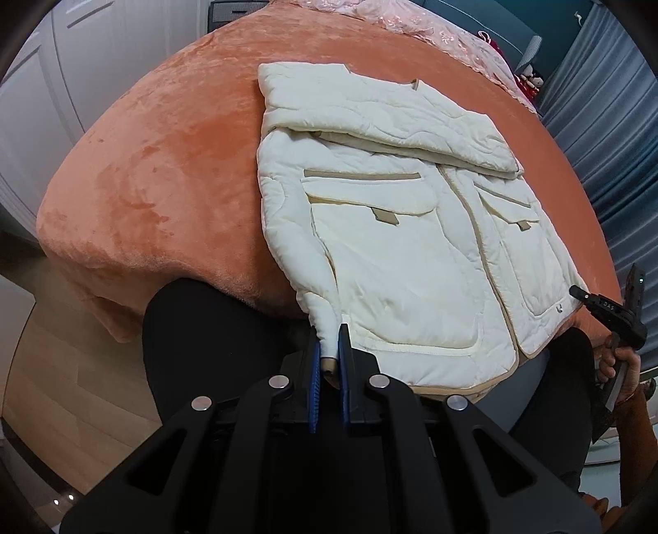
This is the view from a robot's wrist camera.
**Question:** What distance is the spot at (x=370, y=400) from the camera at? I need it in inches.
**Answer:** 2.8 in

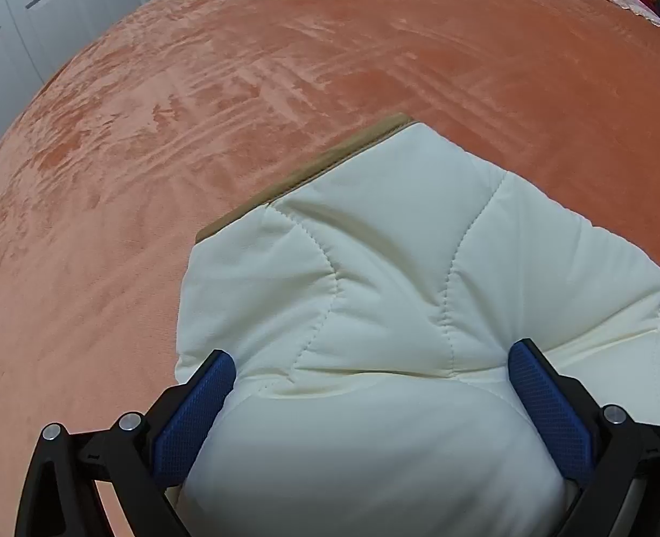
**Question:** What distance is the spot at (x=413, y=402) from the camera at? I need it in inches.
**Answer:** 3.5 in

